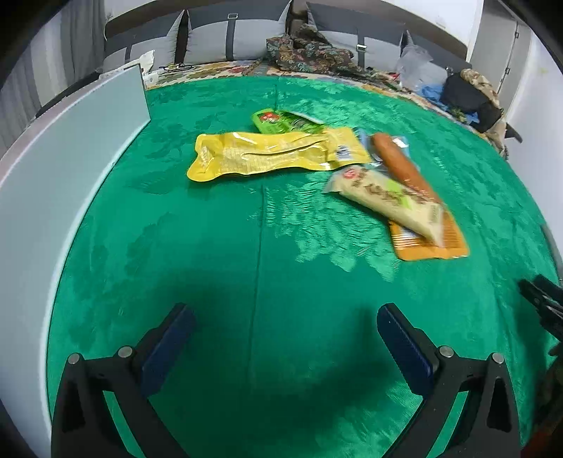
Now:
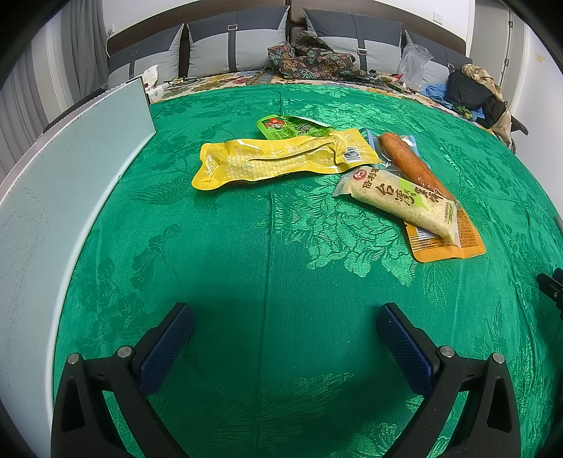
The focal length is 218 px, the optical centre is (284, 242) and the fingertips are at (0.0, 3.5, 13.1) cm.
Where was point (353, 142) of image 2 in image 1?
[345, 140]
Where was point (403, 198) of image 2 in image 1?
[390, 198]
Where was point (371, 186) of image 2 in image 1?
[359, 185]
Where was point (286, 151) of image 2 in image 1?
[279, 146]
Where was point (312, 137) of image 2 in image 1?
[306, 134]
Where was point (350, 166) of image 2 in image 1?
[340, 164]
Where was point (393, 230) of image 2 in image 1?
[379, 229]
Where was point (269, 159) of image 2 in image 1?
[262, 153]
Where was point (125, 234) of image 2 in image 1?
[119, 222]
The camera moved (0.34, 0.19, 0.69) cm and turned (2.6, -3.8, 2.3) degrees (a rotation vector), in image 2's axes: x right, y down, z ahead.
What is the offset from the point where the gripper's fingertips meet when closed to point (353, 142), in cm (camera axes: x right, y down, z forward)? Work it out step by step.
Same point in image 1: (345, 140)
Lens distortion: too large to triangulate
Estimated depth ≈ 18.9 cm
Right of the camera ≈ 6.7 cm
Down from the camera ≈ -9.8 cm
From the fingertips = (right, down, depth) - fingertips = (6.7, -9.8, 18.9) - (0.0, 3.5, 13.1) = (6.7, -13.3, 5.8) cm
Between the fingers? no
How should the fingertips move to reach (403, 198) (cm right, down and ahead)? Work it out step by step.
Same point in image 1: (390, 198)
Lens distortion: too large to triangulate
Estimated depth ≈ 13.8 cm
Right of the camera ≈ 8.6 cm
Down from the camera ≈ -3.2 cm
From the fingertips = (right, down, depth) - fingertips = (8.6, -3.2, 13.8) - (0.0, 3.5, 13.1) = (8.6, -6.7, 0.7) cm
Between the fingers? no
